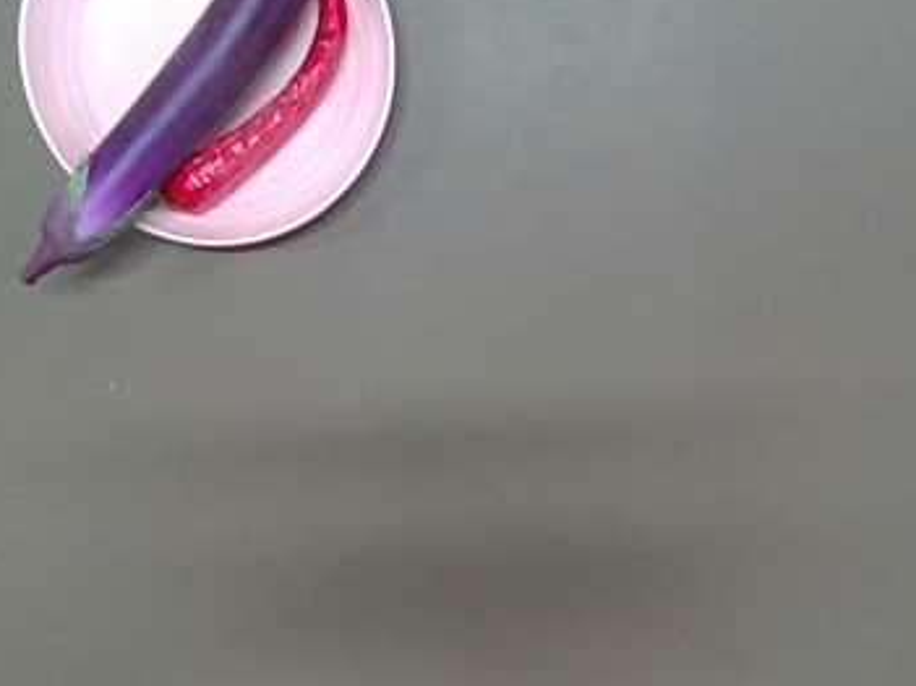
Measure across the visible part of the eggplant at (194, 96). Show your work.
Real span ~ 3.7 cm
Opposite edges: (160, 72), (223, 118)
Span in pixels = sqrt((223 - 160)**2 + (118 - 72)**2) = 78 px
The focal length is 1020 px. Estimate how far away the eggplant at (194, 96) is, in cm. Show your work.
Distance from the camera = focal length * real span / span in pixels = 1020 * 3.7 / 78 = 48.4 cm
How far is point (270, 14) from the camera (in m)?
0.503
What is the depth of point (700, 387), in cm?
60.2
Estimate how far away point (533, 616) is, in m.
0.634
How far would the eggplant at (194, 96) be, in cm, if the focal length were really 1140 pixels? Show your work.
Distance from the camera = focal length * real span / span in pixels = 1140 * 3.7 / 78 = 54.1 cm
